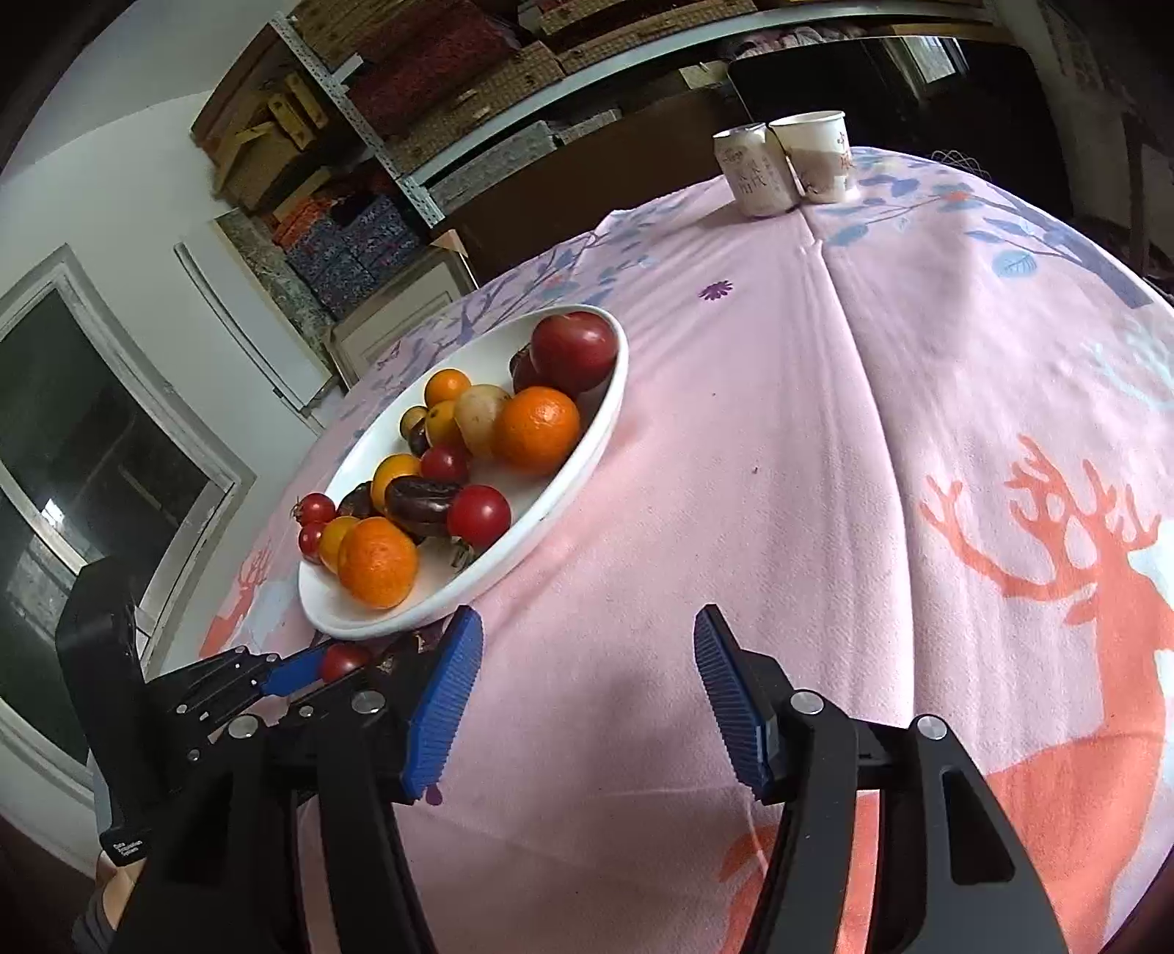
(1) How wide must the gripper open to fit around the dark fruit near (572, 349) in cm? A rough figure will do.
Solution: My estimate is 4 cm.
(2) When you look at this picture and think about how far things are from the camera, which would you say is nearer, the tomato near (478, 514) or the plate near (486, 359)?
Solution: The tomato.
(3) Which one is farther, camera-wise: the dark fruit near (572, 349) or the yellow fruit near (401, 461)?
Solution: The yellow fruit is deeper.
